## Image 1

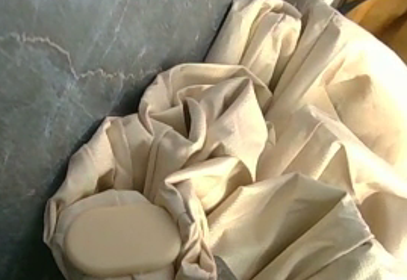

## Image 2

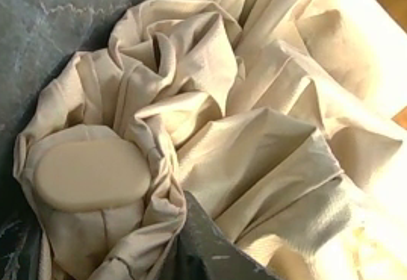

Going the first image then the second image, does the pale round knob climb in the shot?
yes

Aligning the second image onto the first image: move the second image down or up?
down

